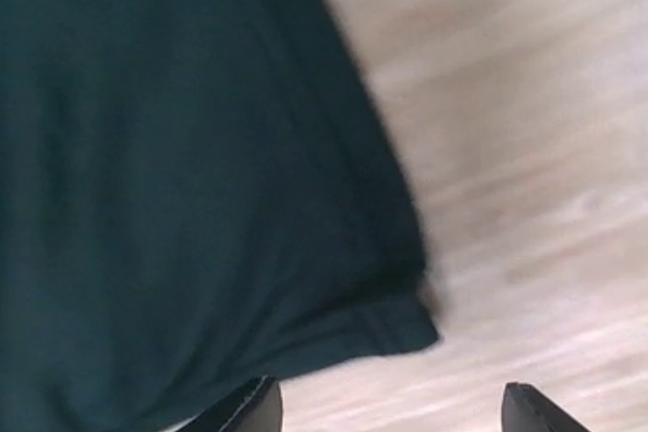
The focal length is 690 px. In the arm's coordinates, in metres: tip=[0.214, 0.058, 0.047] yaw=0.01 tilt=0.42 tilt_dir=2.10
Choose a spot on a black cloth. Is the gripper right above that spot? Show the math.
Black cloth: at (120, 196)
Where the gripper would land: (420, 313)
Offset right in the picture ≈ -0.080 m
Offset up in the picture ≈ 0.027 m
Picture right, in the arm's axes = (cos(yaw), sin(yaw)) = (cos(0.01), sin(0.01)) = (1.000, 0.010)
Picture up, in the arm's axes = (-sin(yaw), cos(yaw)) = (-0.010, 1.000)
Move = offset right × picture right + offset up × picture up = -0.080 × (1.000, 0.010) + 0.027 × (-0.010, 1.000) = (-0.080, 0.026) m
Goal = tip + move = (0.214, 0.058) + (-0.080, 0.026) = (0.134, 0.084) m
Distance to move = √((-0.080)² + 0.026²) = 0.084 m
Lined up (within 0.02 m)? 0.084 ≥ 0.02, so no
